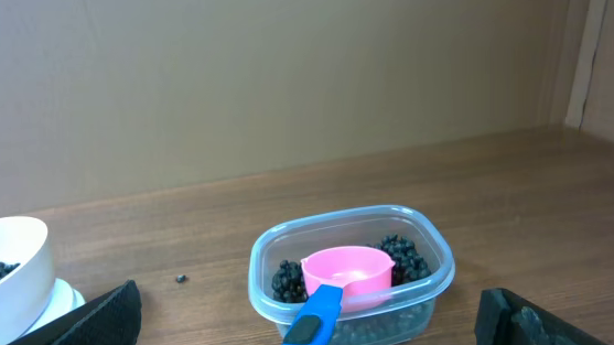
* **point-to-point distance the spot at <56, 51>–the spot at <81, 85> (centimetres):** 5.4
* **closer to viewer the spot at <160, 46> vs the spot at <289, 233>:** spot at <289, 233>
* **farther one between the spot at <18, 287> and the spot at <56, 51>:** spot at <56, 51>
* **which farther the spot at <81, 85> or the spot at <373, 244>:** spot at <81, 85>
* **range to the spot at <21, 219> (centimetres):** 36.3
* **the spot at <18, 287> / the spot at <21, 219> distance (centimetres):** 12.2
